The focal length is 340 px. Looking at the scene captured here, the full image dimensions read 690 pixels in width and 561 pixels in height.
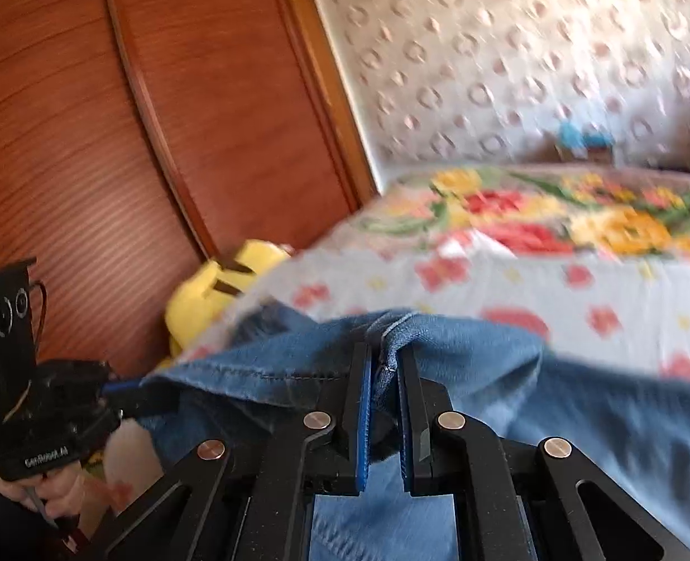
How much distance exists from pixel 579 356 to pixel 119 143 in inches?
39.15

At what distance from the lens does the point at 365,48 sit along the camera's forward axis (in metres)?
1.844

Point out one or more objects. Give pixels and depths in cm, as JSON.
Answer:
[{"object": "pants", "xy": [636, 420], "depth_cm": 17.8}, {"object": "wooden wardrobe", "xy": [105, 119], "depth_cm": 67.0}]

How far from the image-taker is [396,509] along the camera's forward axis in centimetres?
17.8

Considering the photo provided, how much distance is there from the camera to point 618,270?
30.8 cm

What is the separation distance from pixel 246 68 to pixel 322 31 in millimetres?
1217

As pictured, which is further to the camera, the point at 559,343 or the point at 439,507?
the point at 559,343

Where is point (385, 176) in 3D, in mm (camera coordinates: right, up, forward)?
(276, 728, 2393)

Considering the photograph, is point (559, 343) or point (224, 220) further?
point (224, 220)

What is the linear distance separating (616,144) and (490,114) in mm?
745

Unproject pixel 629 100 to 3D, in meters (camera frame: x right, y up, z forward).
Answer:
(1.441, 0.928, 1.194)

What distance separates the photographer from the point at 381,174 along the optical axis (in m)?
2.405

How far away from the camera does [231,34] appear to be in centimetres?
91.2

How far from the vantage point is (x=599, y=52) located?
115.7cm

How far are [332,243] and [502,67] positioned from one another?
1.404 meters

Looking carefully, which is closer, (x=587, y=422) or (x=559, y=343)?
(x=587, y=422)

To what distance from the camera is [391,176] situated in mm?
2365

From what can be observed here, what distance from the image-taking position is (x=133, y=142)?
744 mm
